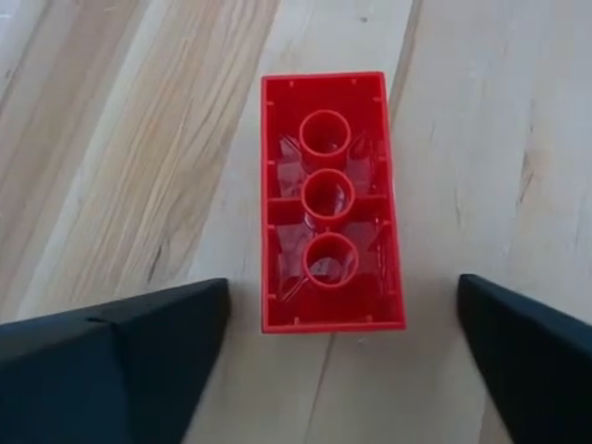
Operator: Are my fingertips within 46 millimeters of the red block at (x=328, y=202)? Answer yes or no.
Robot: yes
